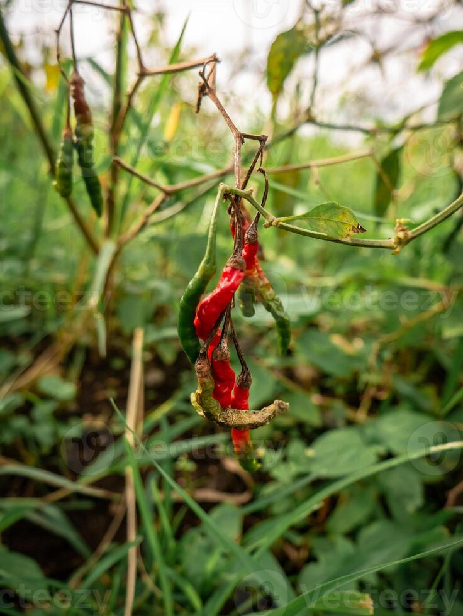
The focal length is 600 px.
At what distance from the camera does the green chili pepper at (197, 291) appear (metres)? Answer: 0.184 m
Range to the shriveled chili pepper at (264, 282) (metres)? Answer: 0.205 m
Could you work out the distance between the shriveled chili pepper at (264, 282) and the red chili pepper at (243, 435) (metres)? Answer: 0.053 m
